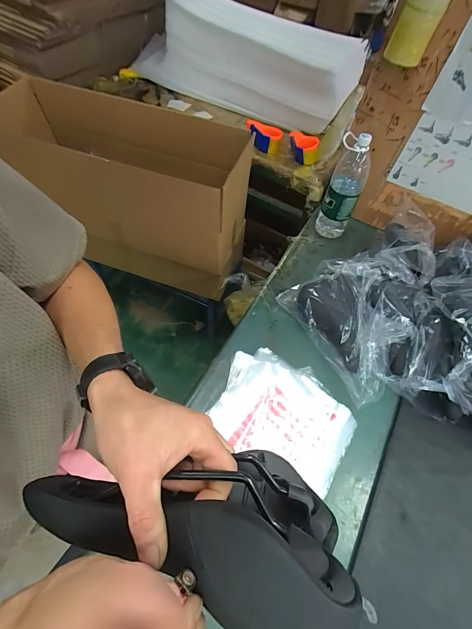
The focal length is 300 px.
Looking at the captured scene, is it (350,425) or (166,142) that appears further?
(166,142)

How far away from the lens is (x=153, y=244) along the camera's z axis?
1051 mm

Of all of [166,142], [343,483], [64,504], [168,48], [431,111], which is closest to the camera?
[64,504]

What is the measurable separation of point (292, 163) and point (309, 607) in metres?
1.190

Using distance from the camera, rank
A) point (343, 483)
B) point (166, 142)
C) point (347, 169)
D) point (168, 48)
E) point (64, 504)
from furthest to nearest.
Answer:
point (168, 48), point (166, 142), point (347, 169), point (343, 483), point (64, 504)

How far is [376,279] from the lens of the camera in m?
0.864

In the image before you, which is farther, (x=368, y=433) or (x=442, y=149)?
(x=442, y=149)

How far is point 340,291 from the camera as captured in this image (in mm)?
816

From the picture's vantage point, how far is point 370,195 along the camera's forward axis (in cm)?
102.6

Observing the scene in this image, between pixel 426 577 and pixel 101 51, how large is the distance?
6.180 ft

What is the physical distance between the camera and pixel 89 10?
3.439ft

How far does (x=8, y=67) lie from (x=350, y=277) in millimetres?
1462

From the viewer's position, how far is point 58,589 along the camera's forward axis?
7.24 inches

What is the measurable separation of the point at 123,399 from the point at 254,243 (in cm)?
167.4

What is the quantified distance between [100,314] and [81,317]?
0.022 meters

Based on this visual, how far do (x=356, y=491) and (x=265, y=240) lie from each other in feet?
4.647

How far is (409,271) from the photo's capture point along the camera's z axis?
0.836 m

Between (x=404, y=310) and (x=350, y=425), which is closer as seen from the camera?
(x=350, y=425)

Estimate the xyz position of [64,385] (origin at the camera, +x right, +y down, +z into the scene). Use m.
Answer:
(-0.198, 0.082, 0.348)

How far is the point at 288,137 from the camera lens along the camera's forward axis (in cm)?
117.3

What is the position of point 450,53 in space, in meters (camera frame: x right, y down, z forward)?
(0.499, -0.607, 0.701)

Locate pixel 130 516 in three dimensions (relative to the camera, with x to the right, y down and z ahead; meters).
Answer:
(-0.069, 0.132, 0.196)

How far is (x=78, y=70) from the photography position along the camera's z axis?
118.1 centimetres
